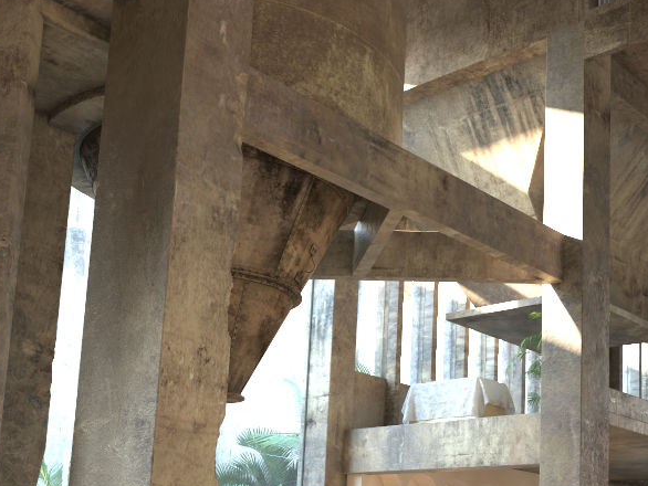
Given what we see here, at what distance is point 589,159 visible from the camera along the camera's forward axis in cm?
1336

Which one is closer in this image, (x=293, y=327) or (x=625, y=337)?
(x=625, y=337)

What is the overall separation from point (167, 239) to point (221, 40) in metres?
1.75

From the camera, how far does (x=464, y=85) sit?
15.8 meters

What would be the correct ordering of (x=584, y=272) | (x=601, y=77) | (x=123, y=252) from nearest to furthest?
(x=123, y=252)
(x=584, y=272)
(x=601, y=77)

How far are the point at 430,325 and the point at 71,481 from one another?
35.6ft

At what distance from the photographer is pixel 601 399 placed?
12.5m

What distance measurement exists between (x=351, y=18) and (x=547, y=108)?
13.9 ft

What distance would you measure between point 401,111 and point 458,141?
4578 millimetres

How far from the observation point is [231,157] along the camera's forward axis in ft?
25.8

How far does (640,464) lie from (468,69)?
7357 millimetres

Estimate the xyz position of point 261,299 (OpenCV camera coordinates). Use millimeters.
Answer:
(-686, 627, 10780)

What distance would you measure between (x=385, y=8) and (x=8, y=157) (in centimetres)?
493

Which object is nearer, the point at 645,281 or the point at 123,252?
the point at 123,252

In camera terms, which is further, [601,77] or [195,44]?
[601,77]

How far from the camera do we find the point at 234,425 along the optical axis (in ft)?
189

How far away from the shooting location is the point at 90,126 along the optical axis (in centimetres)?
1091

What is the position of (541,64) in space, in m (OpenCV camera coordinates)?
(3.21, -2.59, 14.84)

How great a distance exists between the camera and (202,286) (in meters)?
7.39

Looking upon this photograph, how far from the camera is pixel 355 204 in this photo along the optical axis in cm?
1254

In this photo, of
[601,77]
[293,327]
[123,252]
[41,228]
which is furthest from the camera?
[293,327]

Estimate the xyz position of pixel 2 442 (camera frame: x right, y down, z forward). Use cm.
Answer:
(-322, 199, 971)

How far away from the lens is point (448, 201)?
1133 cm
